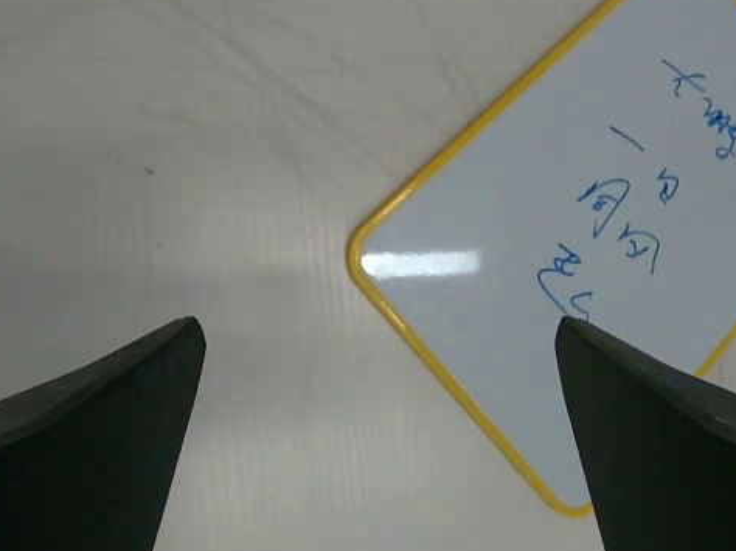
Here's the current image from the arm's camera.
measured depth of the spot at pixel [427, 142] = 30.7 centimetres
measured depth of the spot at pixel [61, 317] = 26.2 centimetres
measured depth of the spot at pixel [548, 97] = 32.4 centimetres
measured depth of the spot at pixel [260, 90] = 28.3 centimetres
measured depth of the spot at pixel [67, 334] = 26.3 centimetres
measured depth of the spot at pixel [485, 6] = 31.5 centimetres
